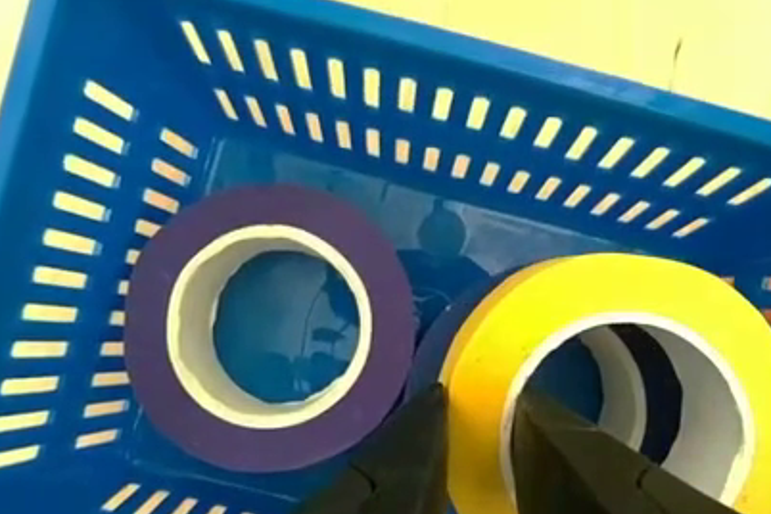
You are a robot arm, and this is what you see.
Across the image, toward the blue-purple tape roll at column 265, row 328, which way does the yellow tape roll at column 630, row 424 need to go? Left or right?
Left
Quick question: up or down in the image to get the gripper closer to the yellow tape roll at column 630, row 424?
Down
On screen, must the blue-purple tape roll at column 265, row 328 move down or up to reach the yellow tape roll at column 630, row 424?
Down
